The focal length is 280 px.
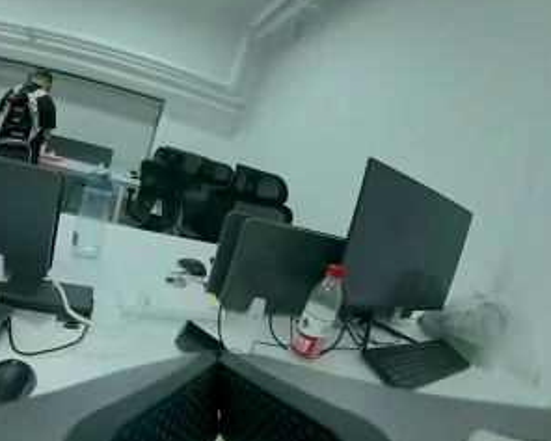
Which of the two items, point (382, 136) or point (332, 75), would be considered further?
point (332, 75)

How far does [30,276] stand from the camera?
17.19 inches

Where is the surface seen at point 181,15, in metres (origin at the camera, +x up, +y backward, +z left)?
(2.497, -2.791, 1.032)

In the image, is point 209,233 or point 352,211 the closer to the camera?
point 209,233

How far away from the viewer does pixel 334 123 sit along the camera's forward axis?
2.10 meters

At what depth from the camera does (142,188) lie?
254.5 centimetres

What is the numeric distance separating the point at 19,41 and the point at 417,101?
3.96 m

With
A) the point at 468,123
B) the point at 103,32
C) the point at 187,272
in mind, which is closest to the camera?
the point at 187,272

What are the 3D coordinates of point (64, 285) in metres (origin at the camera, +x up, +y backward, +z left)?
(-0.139, -0.463, 0.425)

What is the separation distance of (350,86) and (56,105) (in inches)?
131.25

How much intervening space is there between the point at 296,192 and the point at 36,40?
10.344 ft

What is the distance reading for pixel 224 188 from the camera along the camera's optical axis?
1.40 metres

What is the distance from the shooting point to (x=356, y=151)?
1868 millimetres

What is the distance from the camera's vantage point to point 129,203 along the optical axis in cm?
275.7

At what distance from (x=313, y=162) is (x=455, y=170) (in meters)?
1.12

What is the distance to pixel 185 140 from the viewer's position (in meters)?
3.41

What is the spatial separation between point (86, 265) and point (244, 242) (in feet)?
1.43

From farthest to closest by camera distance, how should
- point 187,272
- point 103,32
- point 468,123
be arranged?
point 103,32
point 468,123
point 187,272

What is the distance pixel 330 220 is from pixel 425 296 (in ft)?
3.62

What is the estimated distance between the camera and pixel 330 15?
7.732 feet

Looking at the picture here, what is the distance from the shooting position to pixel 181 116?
3.32 m

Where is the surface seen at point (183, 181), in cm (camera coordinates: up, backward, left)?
(37.4, -253.2, 86.4)

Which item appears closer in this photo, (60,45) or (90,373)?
(90,373)
